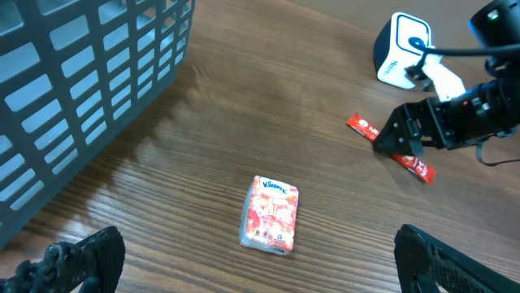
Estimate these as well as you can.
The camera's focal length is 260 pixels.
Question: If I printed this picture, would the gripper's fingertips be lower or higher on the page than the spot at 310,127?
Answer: lower

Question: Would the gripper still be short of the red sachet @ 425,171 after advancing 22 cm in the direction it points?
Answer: yep

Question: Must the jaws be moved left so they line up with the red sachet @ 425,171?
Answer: nope

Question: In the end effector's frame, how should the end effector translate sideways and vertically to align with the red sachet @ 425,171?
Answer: right: 25.1 cm and down: 13.6 cm

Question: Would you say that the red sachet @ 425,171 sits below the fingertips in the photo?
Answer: nope

